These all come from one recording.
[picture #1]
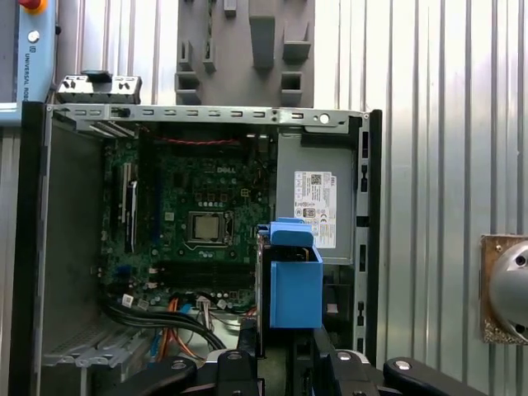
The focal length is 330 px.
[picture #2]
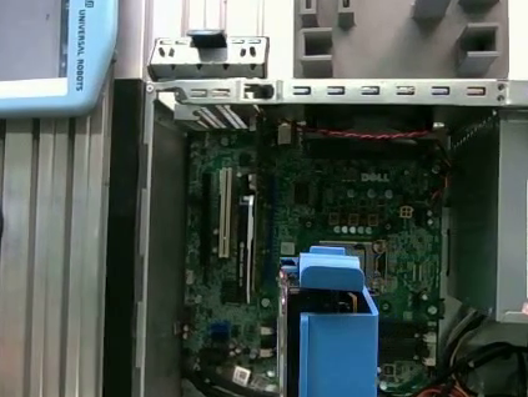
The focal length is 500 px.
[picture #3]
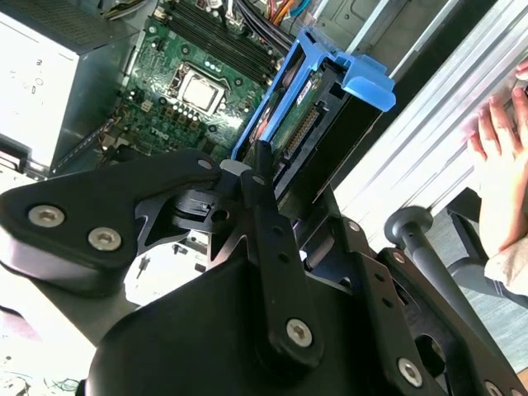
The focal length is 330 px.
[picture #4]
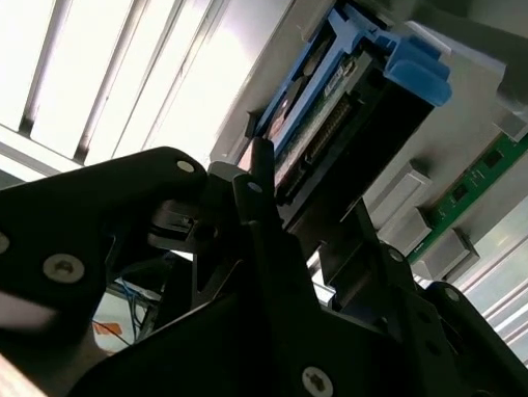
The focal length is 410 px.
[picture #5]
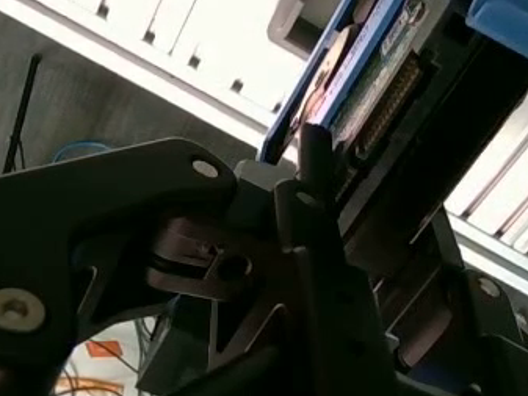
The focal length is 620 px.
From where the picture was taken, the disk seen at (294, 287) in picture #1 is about 12.3 cm away.
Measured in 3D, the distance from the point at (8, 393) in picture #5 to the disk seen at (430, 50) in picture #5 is 9.3 cm.
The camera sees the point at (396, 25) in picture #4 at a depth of 23.6 cm.
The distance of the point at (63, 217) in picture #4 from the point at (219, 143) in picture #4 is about 20.1 cm.
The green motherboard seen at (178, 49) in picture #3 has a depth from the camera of 39.9 cm.
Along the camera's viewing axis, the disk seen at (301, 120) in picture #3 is 13.3 cm out.
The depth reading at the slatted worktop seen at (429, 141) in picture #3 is 47.7 cm.
